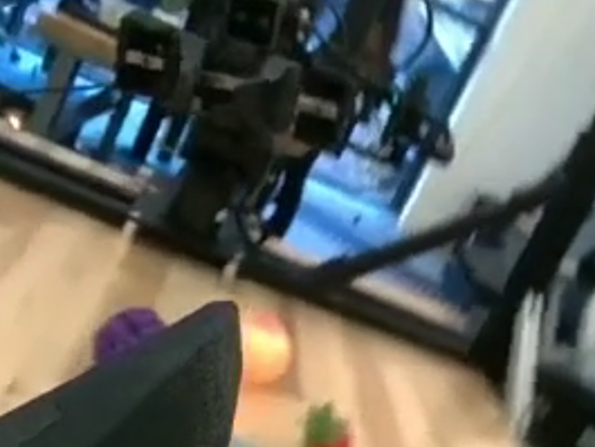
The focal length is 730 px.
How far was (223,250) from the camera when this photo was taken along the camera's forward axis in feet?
2.500

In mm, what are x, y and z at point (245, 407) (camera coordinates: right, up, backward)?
(-35, -131, -532)

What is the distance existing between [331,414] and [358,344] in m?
0.240

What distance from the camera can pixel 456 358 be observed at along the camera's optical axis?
2.677 ft

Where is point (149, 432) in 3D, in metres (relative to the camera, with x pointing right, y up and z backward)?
(-0.015, -0.022, -0.079)

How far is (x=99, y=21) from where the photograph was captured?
2099 mm

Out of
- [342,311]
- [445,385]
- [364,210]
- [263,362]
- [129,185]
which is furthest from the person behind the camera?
[364,210]

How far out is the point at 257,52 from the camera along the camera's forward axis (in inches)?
23.49

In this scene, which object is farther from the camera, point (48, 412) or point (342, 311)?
point (342, 311)

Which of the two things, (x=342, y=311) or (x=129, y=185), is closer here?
(x=342, y=311)

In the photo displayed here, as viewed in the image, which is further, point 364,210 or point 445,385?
point 364,210

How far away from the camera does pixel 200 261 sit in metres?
0.761

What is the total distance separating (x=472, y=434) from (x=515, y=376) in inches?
5.20

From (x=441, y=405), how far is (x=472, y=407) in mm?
47

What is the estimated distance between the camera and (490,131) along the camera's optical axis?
4.447m

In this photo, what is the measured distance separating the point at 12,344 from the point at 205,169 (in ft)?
1.011

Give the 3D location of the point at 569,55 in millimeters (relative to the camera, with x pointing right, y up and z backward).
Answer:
(1674, 1037, -4285)

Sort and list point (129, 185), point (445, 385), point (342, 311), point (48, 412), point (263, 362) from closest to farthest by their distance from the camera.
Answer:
point (48, 412)
point (263, 362)
point (445, 385)
point (342, 311)
point (129, 185)

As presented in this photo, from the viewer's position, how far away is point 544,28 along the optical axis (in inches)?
168.75

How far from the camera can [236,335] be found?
10.8 centimetres

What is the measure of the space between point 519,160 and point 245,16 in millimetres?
4120

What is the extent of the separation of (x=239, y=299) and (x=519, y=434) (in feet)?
0.998

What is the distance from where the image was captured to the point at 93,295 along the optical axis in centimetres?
59.5
